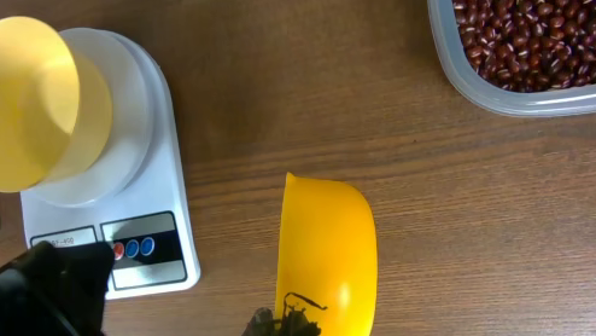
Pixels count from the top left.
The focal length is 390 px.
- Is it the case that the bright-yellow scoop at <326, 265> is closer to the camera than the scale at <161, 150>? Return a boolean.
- True
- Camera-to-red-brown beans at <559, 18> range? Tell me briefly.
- 22.2 cm or so.
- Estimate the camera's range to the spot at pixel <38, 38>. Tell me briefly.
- The spot at pixel <38, 38> sits about 27.3 cm away.
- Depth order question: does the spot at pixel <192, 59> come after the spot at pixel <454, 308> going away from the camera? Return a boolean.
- True
